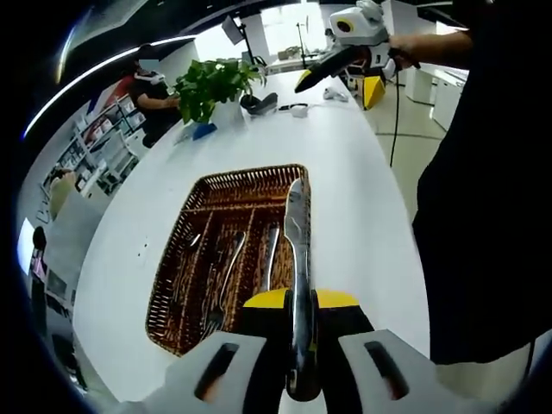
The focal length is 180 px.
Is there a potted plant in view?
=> yep
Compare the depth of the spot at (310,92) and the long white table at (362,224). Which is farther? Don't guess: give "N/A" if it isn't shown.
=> spot at (310,92)
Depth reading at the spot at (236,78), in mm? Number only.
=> 462
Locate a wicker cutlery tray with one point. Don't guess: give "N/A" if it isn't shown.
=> (212,188)
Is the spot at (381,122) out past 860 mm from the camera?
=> yep
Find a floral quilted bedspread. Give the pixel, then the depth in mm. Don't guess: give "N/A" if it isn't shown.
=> N/A
